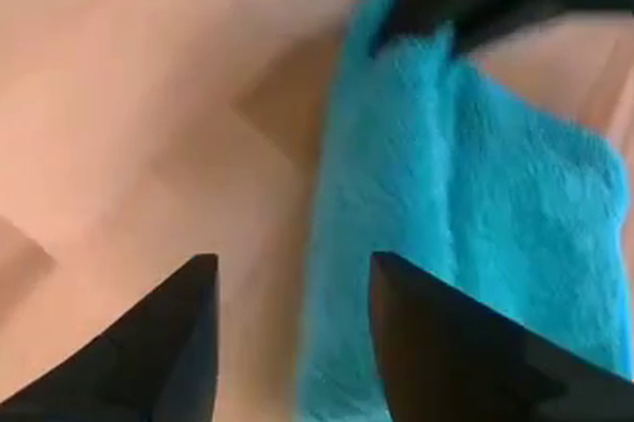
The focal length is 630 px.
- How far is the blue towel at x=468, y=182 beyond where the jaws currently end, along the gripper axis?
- 10.4 cm
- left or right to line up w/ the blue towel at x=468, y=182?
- Right
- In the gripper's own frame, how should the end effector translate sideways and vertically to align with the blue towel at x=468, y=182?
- 6.9 cm to the right, 2.2 cm down
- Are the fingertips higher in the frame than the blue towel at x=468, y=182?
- No
